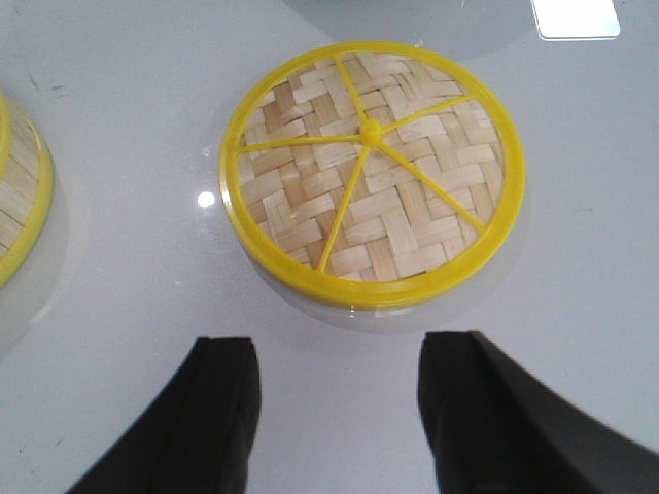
[request] Determine the physical width of the woven lid at pixel (372, 169). No need to be exact.
[reply] The woven lid at pixel (372, 169): about 8 in.
